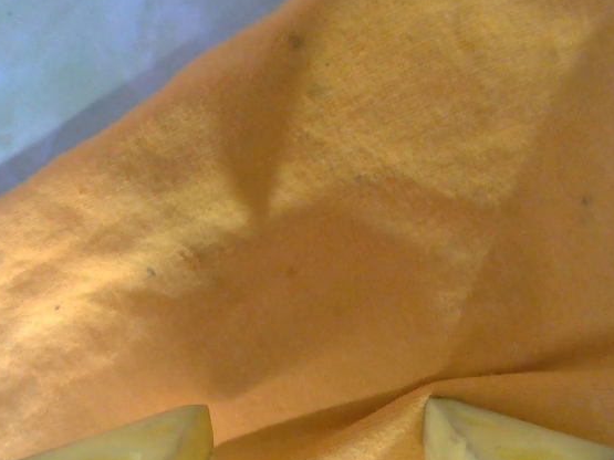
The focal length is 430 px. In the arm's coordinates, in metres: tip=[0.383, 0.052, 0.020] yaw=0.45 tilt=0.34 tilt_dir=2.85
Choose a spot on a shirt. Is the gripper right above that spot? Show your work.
Shirt: at (373, 209)
Where the gripper would land: (321, 414)
Gap right in the image ≈ 0.011 m
Gap up in the image ≈ 0.046 m
Image right, in the arm's axes = (cos(yaw), sin(yaw)) = (cos(0.45), sin(0.45)) = (0.900, 0.435)
Image up, in the arm's axes = (-sin(yaw), cos(yaw)) = (-0.435, 0.900)
Move = gap right · image right + gap up · image up = 0.011 · (0.900, 0.435) + 0.046 · (-0.435, 0.900) = (-0.010, 0.046) m
New position = tip + move = (0.383, 0.052) + (-0.010, 0.046) = (0.373, 0.098) m
Distance to move = √((-0.010)² + 0.046²) = 0.047 m
Lined up (within 0.02 m)? 0.047 ≥ 0.02, so no
